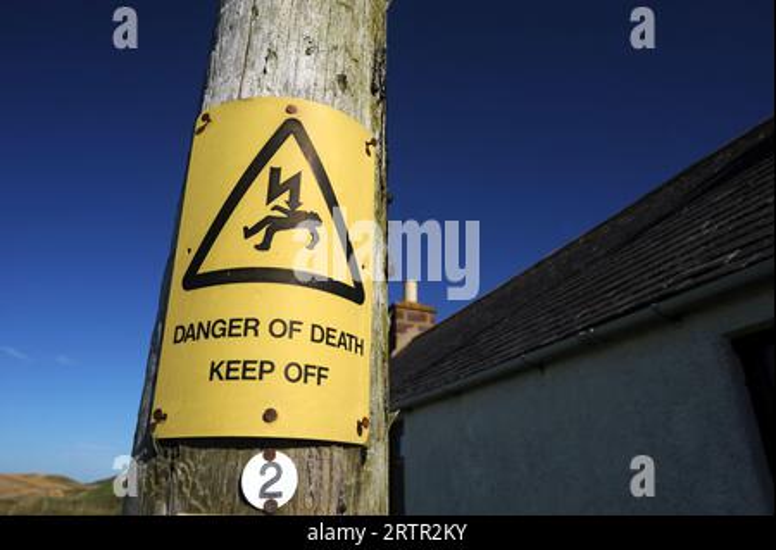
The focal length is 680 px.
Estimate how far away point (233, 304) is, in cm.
57.2
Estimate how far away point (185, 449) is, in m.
0.543
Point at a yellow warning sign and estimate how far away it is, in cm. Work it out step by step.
Pixel: (271, 278)
Endpoints: (254, 437), (288, 102)
Size in the image = √((288 − 254)² + (437 − 102)²) = 337 px
Physical size ≈ 29.0 cm
Distance from the camera = focal length × physical size ÷ size in the image = 680 × 29.0 ÷ 337 = 58.5 cm
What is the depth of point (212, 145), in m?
0.639
